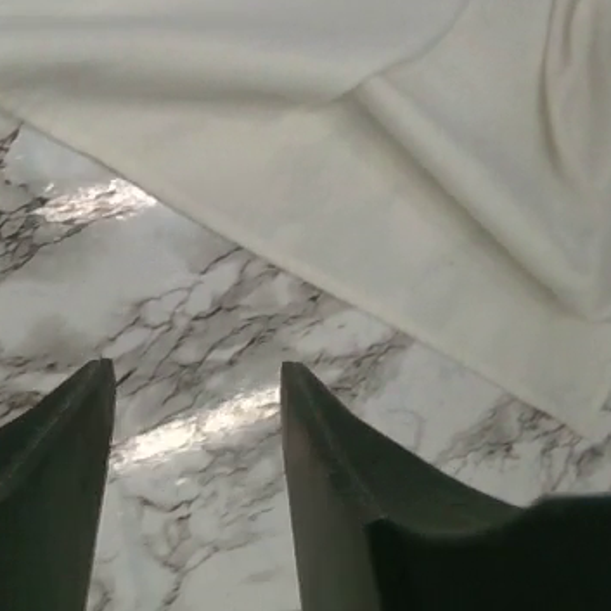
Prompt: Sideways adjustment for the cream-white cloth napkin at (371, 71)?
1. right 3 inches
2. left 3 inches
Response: 1

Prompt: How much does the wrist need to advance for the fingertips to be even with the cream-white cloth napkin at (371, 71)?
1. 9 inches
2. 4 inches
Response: 1

